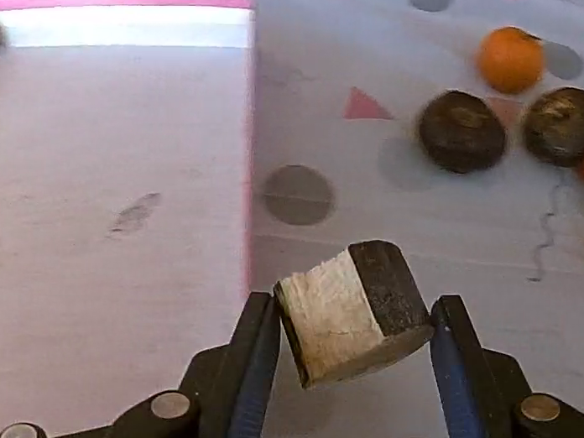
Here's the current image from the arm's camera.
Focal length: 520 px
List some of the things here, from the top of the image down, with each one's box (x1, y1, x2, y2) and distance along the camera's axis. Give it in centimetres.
- orange fruit: [477, 27, 545, 94]; 27.4 cm
- dark brown mushroom: [418, 91, 507, 174]; 22.9 cm

